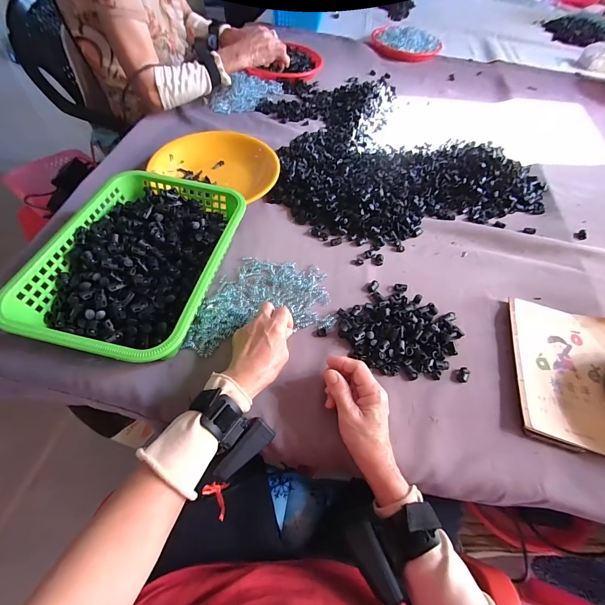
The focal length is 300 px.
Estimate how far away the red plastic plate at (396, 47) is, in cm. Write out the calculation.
Opposite edges: (369, 40), (442, 47)
Actual size ≈ 26.5 cm
Size in pixels = √((442 - 369)² + (47 - 40)²) = 73 px
Distance from the camera = focal length × actual size / size in pixels = 300 × 26.5 / 73 = 108.9 cm
